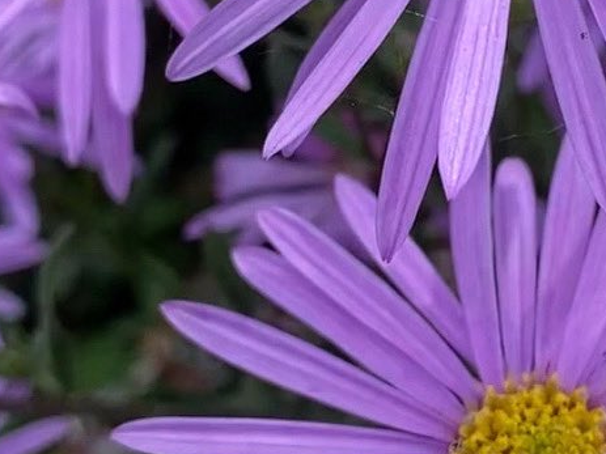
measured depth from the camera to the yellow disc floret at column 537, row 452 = 13.7 cm
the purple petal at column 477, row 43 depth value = 13.0 cm
